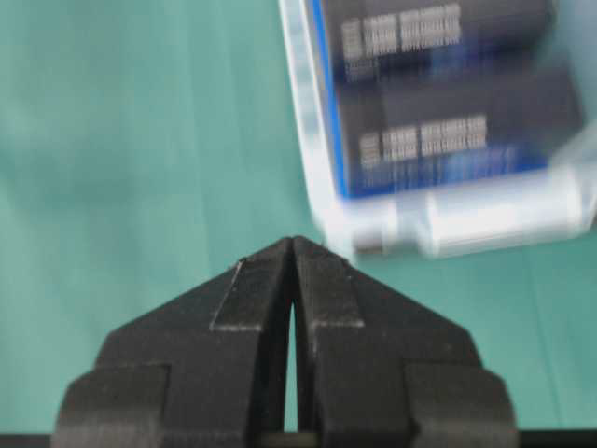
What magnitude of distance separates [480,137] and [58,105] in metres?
0.353

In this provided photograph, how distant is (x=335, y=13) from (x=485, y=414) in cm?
34.0

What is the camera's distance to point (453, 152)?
1.195ft

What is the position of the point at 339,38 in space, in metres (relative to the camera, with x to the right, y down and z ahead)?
(0.027, -0.120, 0.375)

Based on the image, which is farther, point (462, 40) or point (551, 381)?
point (551, 381)

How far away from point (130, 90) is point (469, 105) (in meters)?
0.290

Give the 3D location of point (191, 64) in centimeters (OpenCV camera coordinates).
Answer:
(-8.7, -14.1, 51.0)

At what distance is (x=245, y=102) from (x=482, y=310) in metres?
0.248

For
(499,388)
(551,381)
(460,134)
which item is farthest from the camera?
(551,381)

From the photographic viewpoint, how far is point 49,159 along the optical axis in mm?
507

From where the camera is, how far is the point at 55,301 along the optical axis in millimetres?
485

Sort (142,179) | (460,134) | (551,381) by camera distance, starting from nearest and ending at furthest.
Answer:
(460,134), (551,381), (142,179)

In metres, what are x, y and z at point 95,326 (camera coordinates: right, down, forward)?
(-0.157, 0.074, 0.478)

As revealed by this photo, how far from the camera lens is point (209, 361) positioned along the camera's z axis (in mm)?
84

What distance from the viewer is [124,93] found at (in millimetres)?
511

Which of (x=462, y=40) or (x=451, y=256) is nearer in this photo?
(x=462, y=40)

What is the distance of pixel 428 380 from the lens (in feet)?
0.260

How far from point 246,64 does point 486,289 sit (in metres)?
0.263

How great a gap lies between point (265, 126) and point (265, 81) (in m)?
0.039

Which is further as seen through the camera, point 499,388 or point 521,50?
point 521,50

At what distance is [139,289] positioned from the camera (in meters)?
0.479

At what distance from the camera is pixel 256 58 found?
0.505m

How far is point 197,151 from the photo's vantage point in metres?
0.495
